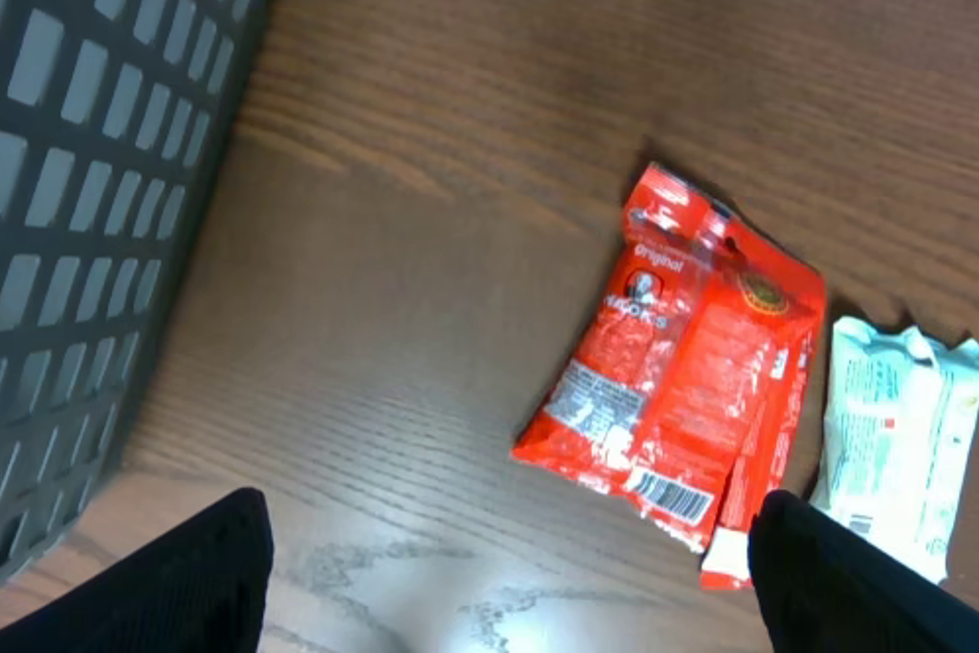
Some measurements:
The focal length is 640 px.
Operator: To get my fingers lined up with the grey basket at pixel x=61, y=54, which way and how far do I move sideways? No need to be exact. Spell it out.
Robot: left: thirteen centimetres
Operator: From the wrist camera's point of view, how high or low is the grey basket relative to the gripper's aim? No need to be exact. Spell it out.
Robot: up: five centimetres
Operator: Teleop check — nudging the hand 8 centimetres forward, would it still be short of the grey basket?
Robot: yes
